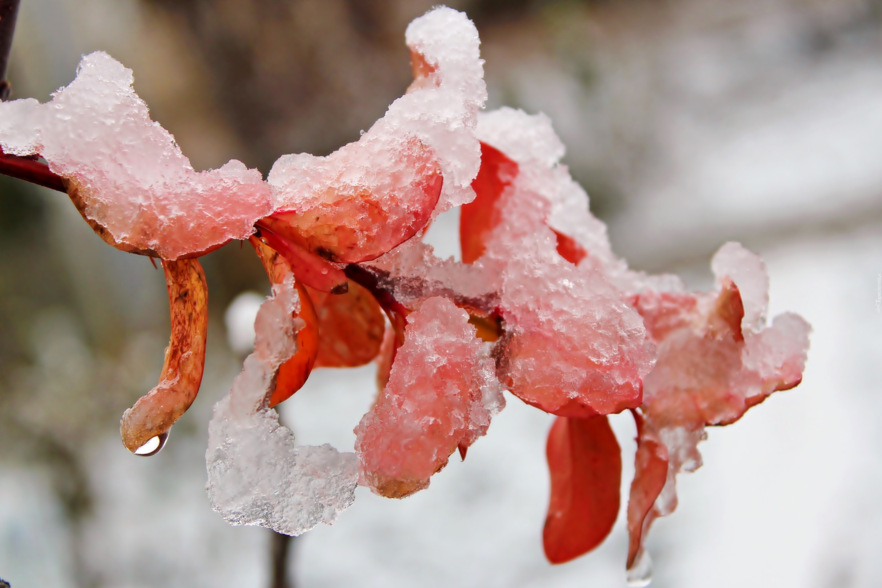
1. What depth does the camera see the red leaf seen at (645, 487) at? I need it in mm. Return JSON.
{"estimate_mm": 92}
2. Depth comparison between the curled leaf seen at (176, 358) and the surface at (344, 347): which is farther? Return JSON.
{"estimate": "surface at (344, 347)"}
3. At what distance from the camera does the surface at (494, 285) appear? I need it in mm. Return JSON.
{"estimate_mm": 89}
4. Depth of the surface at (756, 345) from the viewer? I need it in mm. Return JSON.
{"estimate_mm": 95}
